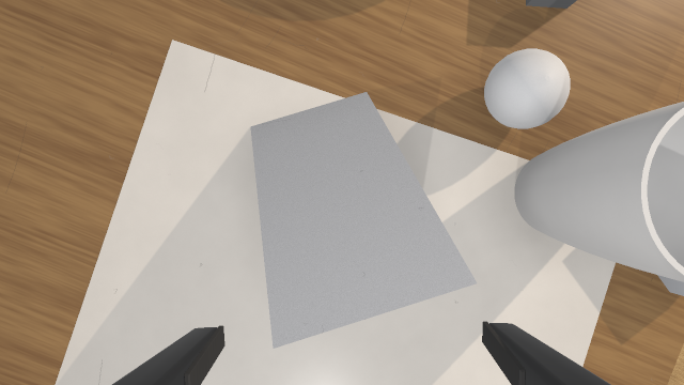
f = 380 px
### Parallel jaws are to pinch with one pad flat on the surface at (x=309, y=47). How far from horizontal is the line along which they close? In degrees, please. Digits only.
90

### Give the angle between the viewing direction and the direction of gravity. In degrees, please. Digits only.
2

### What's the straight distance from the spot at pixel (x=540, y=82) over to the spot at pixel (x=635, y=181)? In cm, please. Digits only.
10.5

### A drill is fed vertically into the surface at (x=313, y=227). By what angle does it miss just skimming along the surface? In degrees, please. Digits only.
44

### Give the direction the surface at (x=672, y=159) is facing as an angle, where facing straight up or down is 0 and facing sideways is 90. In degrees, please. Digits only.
86

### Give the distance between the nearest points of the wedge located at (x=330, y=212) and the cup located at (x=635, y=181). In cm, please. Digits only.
7.7

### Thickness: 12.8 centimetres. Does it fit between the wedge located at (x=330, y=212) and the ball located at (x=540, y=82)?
no

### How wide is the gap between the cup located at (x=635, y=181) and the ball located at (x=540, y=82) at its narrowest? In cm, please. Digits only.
1.8

